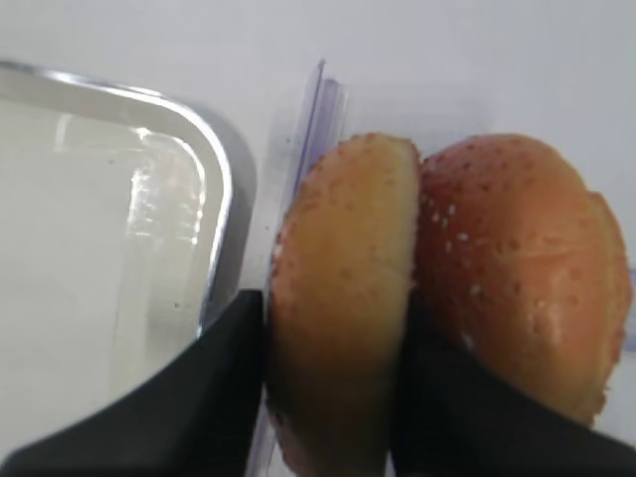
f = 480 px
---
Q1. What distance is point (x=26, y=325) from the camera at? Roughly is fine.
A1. 17 centimeters.

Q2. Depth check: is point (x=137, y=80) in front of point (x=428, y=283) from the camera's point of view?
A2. No.

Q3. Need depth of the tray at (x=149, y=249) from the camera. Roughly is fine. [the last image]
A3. 18 centimeters.

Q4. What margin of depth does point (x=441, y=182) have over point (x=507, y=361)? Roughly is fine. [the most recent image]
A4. 2 centimeters.

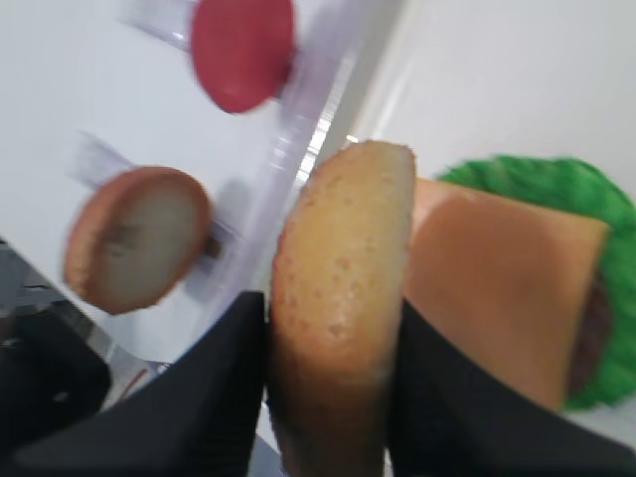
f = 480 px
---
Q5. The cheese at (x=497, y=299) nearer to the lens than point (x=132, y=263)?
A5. Yes.

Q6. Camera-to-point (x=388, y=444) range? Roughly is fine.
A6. 10 centimeters.

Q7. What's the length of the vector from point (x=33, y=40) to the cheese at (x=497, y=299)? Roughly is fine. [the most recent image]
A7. 41 centimeters.

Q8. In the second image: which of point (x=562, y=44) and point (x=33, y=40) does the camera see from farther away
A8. Point (x=33, y=40).

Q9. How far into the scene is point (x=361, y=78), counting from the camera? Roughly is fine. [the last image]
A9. 28 centimeters.

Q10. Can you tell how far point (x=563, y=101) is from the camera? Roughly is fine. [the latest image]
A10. 25 centimeters.

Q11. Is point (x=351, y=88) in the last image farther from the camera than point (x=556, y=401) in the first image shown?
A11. Yes.

